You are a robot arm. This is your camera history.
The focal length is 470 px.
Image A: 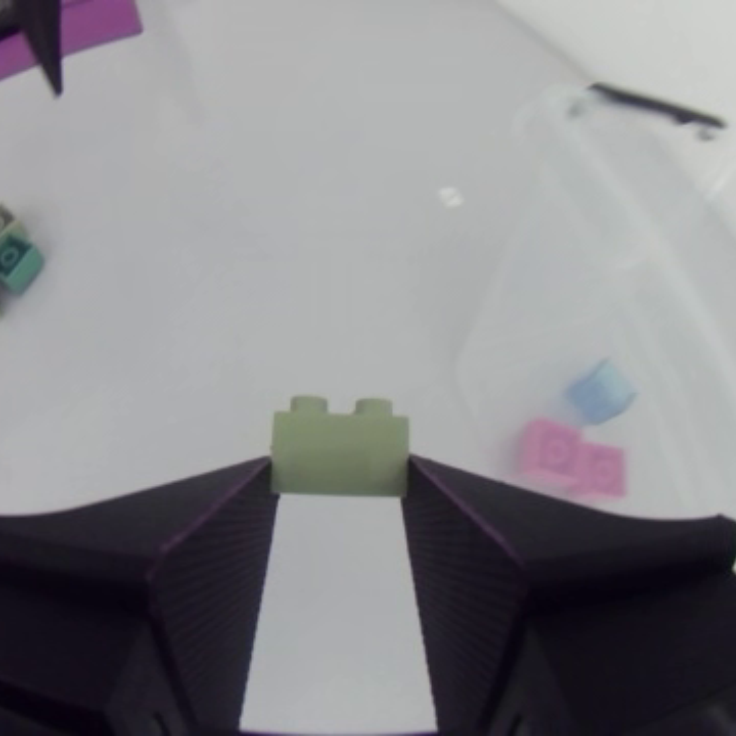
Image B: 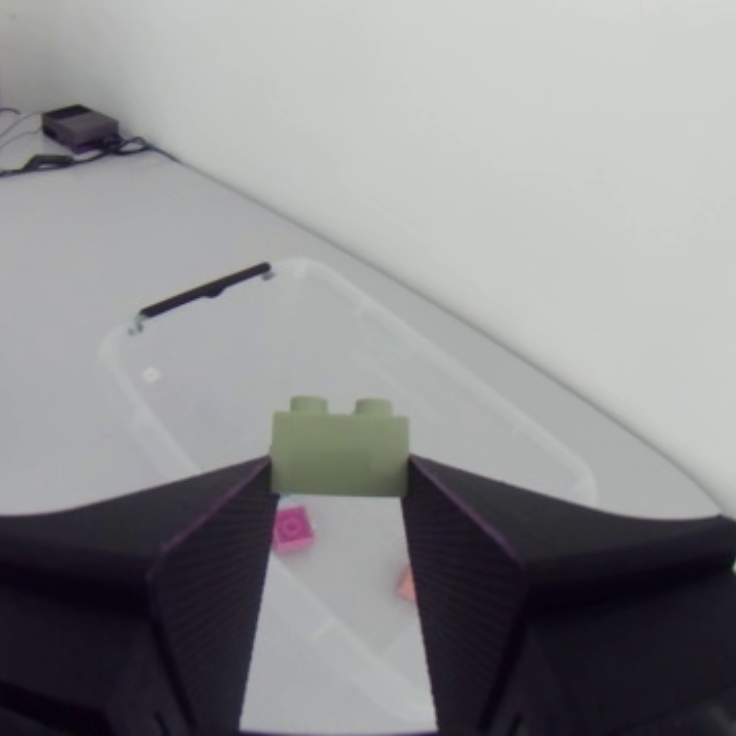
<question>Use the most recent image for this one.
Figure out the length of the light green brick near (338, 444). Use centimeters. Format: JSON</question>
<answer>{"estimate_cm": 3.1}</answer>
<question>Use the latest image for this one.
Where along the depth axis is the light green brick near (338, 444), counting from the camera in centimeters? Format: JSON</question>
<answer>{"estimate_cm": 10.2}</answer>
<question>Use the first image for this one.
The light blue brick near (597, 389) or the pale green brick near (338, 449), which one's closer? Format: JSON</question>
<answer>{"estimate": "pale green brick"}</answer>
